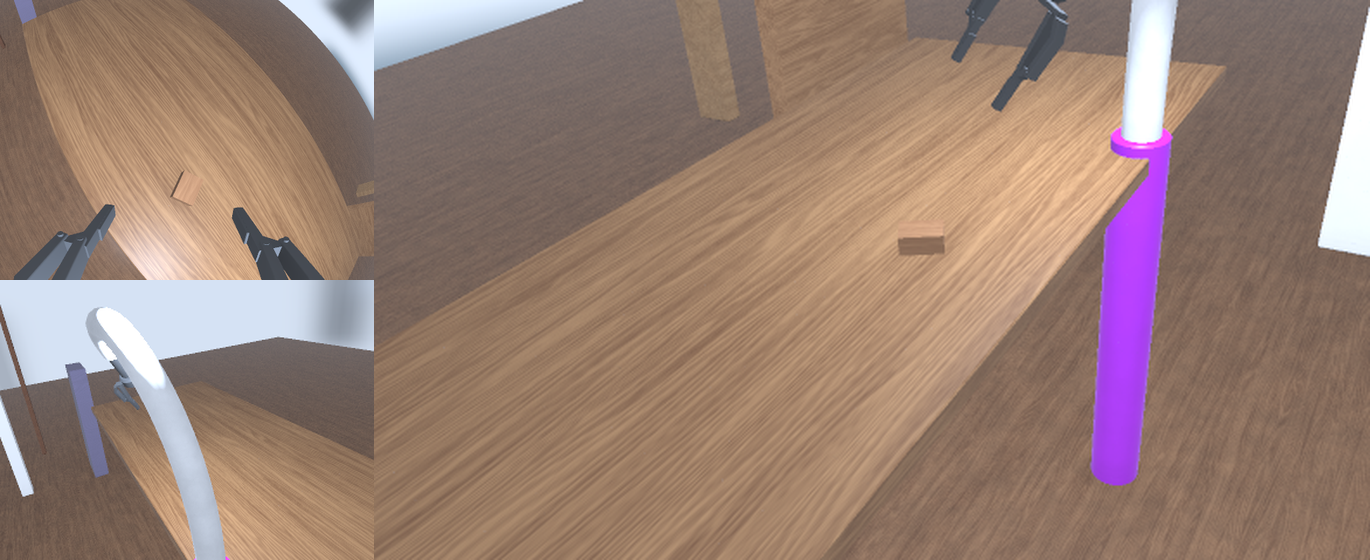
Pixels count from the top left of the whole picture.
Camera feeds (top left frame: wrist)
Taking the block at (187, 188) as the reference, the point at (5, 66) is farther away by 23.6 in.
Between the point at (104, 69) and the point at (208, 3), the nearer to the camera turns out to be the point at (104, 69).
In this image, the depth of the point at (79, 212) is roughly 34.0 in.
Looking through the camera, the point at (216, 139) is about 18.1 in away.
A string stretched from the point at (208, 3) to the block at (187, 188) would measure 99.0 in.
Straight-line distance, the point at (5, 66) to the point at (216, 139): 70.6 in.
